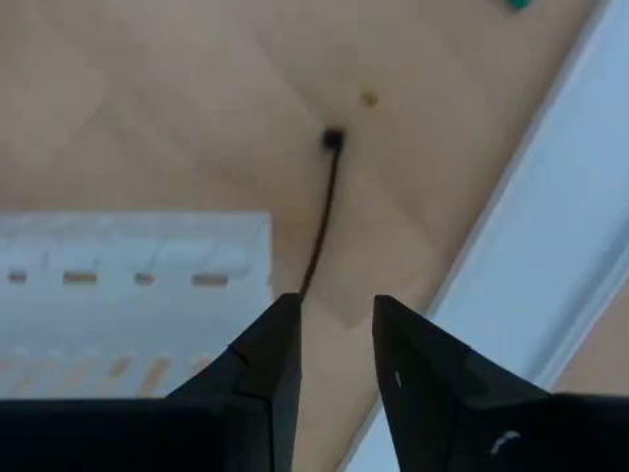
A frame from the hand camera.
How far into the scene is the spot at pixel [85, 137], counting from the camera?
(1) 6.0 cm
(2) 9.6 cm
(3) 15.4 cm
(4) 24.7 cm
3
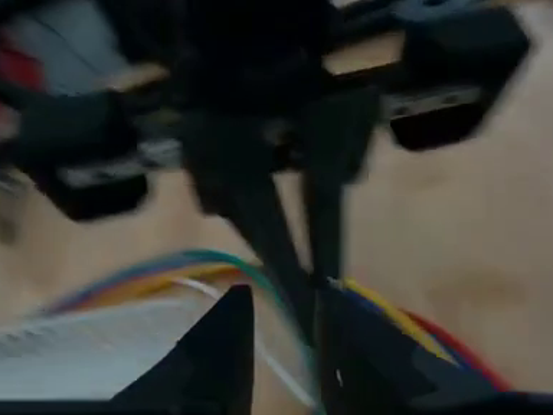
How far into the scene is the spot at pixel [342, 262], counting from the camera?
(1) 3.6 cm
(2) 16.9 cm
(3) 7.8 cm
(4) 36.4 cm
2
